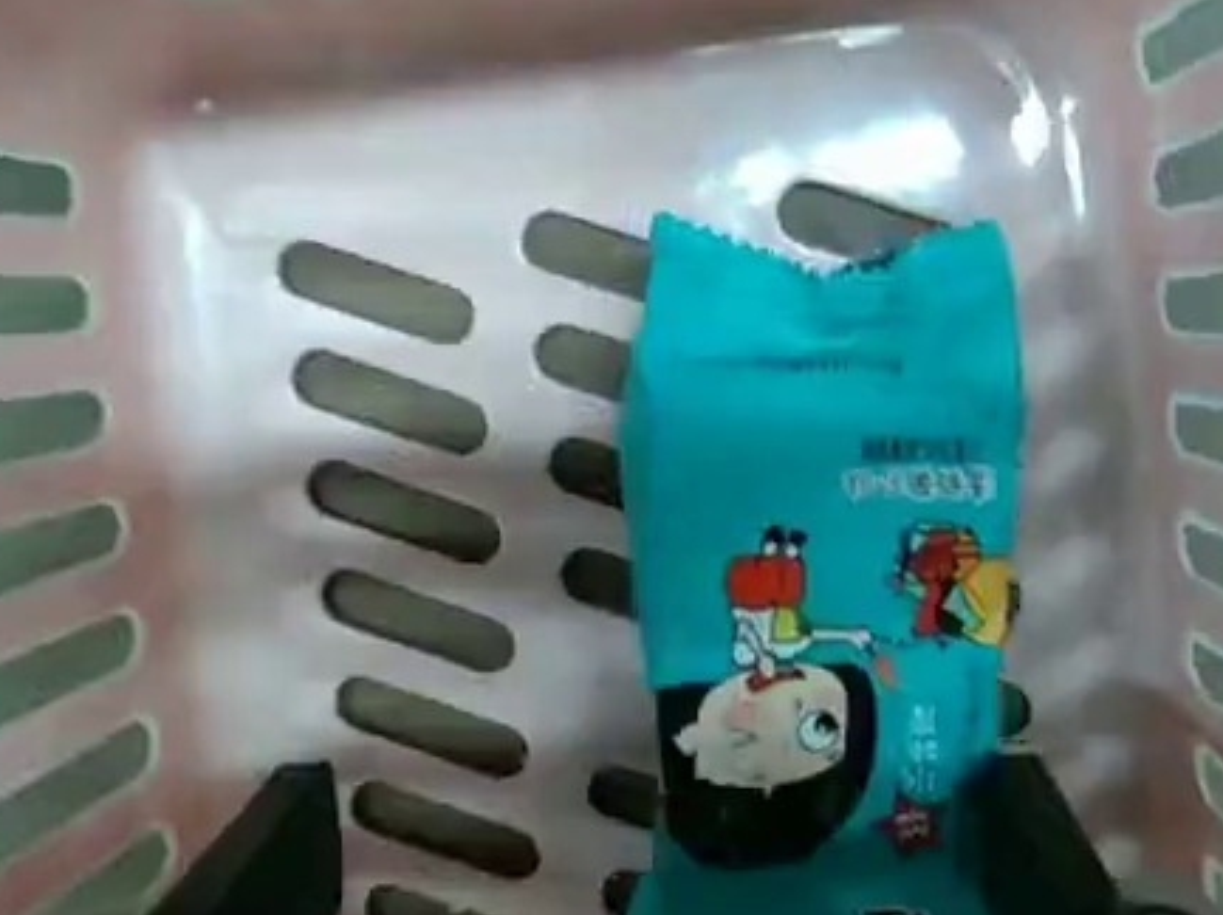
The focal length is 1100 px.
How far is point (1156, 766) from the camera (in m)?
0.170
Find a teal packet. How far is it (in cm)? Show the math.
Location: (823, 427)
Opposite edges: (642, 635), (1001, 644)
Apparent span = sqrt((1001 - 642)**2 + (644 - 635)**2) = 359 px
Physical span ~ 4.6 cm
Distance from the camera = focal length * physical span / apparent span = 1100 * 4.6 / 359 = 14.1 cm
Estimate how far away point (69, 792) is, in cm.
14.8
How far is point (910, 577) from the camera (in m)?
0.141
